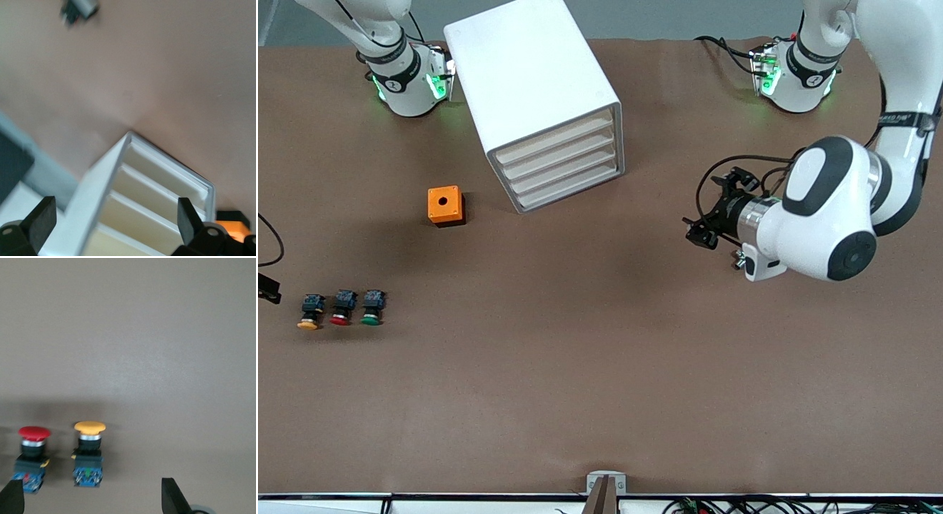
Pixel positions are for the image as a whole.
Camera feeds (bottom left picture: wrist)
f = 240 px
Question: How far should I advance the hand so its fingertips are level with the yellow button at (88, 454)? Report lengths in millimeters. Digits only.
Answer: 130

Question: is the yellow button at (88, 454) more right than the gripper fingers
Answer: nope

